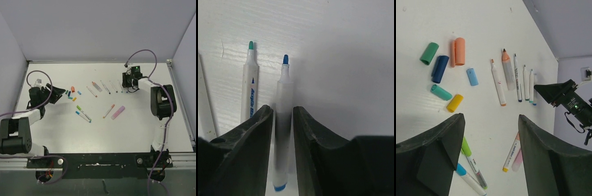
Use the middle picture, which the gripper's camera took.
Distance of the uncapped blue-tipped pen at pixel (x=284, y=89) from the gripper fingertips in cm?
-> 2.0 centimetres
